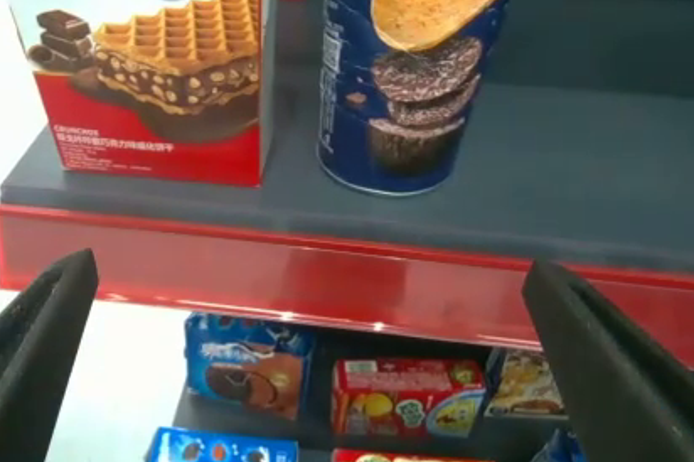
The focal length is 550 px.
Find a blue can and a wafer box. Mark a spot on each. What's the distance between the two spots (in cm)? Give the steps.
Blue can: at (406, 44), depth ≈ 19.5 cm
Wafer box: at (152, 64), depth ≈ 20.8 cm
Difference in the image plane ≈ 9.3 cm
Depth difference = 20.8 - 19.5 = 1.3 cm
Straight-line distance = sqrt(difference in the image plane^2 + depth difference^2) = sqrt(9.3^2 + 1.3^2) = 9.4 cm
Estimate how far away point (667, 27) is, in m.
0.37
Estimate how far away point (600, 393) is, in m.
0.10
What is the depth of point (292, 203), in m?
0.24
